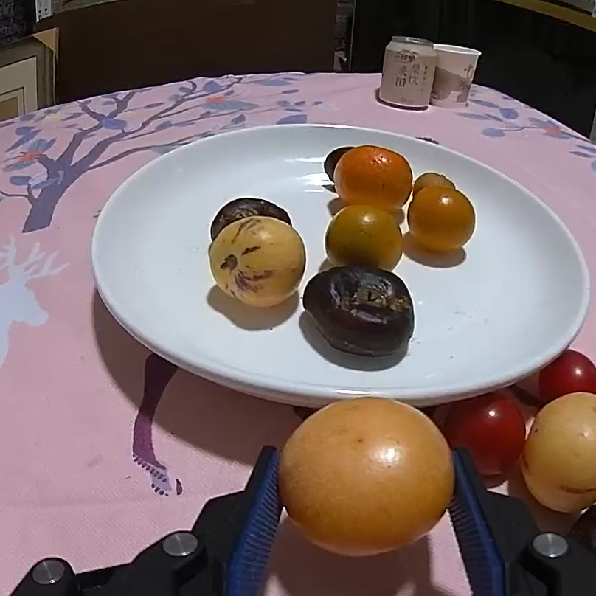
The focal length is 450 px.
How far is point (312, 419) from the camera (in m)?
0.11
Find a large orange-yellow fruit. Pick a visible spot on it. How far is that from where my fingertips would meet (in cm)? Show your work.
Where the fingertips would meet: pixel (362, 465), depth ≈ 13.1 cm
Large orange-yellow fruit: pixel (366, 477), depth ≈ 10.0 cm
Ahead = object depth − fingertip depth = 10.0 − 13.1 = -3.1 cm
Right of the fingertips ≈ 0.1 cm
Down from the fingertips ≈ -0.5 cm
Straight-line distance = √(ahead² + right² + down²) = √((-3.1)² + 0.1² + (-0.5)²) = 3.1 cm
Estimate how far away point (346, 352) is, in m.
0.18
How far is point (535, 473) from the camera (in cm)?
14.0
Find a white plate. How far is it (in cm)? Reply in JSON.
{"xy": [518, 333], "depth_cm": 20.3}
